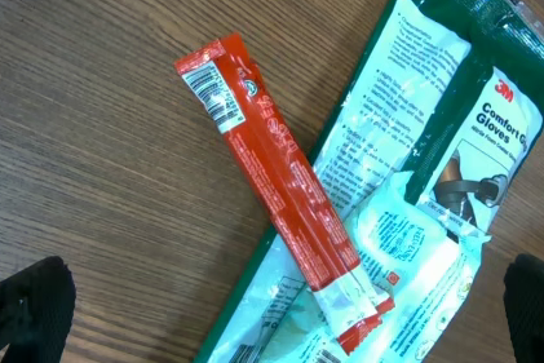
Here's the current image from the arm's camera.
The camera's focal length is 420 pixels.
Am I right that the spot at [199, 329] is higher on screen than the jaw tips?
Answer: No.
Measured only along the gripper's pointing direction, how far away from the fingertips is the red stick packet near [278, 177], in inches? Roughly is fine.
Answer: Approximately 4in.
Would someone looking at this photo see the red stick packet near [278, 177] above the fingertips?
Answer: Yes.
